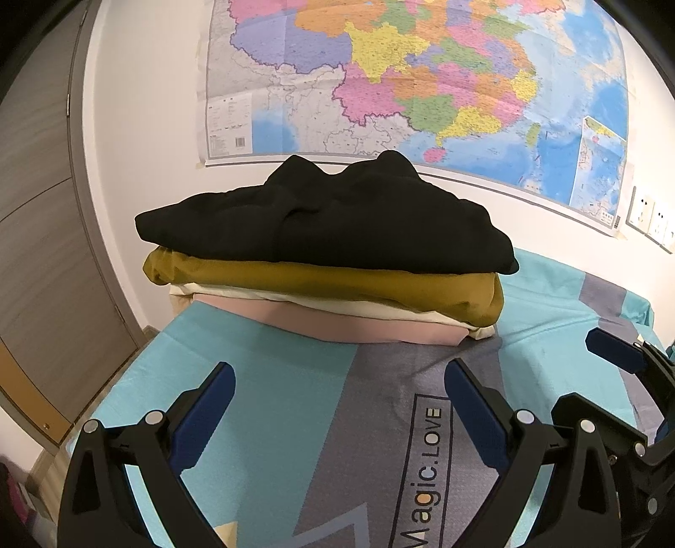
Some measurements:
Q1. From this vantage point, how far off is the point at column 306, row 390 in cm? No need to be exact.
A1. 24

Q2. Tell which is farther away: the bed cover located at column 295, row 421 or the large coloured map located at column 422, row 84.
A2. large coloured map

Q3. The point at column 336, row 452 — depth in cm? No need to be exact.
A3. 19

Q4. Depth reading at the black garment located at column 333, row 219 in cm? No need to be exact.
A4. 24

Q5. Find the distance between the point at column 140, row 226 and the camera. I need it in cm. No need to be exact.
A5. 26

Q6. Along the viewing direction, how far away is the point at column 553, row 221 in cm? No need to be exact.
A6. 35

